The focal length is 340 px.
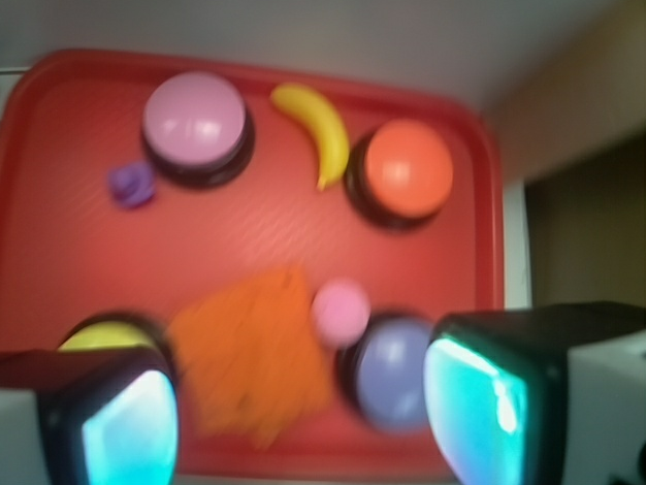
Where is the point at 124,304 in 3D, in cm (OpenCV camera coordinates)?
(-14.4, 4.5, 23.6)

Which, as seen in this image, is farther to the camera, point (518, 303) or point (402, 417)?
point (518, 303)

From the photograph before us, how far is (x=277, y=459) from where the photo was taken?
0.233 meters

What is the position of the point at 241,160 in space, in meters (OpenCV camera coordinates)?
(-0.062, -0.064, 0.261)

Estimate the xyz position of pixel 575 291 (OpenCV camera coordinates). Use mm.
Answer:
(203, 39, 269)

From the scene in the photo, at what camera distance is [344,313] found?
23.4 cm

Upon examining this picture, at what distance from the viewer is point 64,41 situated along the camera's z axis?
24.2 centimetres

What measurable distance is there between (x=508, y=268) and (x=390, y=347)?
0.145m

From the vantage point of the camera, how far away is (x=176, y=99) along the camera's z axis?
237 millimetres

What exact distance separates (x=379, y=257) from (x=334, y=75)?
0.515 ft

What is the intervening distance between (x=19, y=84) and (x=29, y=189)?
9.0 centimetres

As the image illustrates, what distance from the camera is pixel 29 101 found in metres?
0.243

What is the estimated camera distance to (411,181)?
0.827ft

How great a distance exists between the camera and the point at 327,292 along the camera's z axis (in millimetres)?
240

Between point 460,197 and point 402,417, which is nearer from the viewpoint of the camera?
point 402,417

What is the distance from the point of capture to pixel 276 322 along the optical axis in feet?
0.782

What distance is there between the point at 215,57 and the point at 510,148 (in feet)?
0.845

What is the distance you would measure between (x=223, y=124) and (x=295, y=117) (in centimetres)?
6.6

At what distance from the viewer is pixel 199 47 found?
25.8 cm

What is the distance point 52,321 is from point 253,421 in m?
0.162
